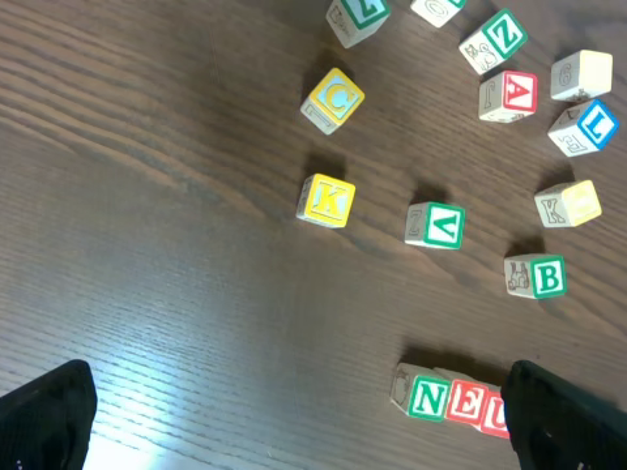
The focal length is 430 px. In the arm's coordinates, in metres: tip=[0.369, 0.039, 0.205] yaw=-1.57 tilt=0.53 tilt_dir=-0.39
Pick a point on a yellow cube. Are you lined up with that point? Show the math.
Yellow cube: pixel (325, 200)
Where the gripper would land: (229, 291)
Offset right in the picture ≈ 0.062 m
Offset up in the picture ≈ 0.064 m
Picture right, in the arm's axes = (cos(yaw), sin(yaw)) = (cos(-1.57), sin(-1.57)) = (0.001, -1.000)
Picture up, in the arm's axes = (-sin(yaw), cos(yaw)) = (1.000, 0.001)
Move = offset right * picture right + offset up * picture up = 0.062 * (0.001, -1.000) + 0.064 * (1.000, 0.001) = (0.064, -0.062) m
Target = tip + move = (0.369, 0.039) + (0.064, -0.062) = (0.433, -0.023) m
Distance to move = sqrt(0.064^2 + (-0.062)^2) = 0.089 m
Lined up (within 0.02 m)? 0.089 >= 0.02, so no
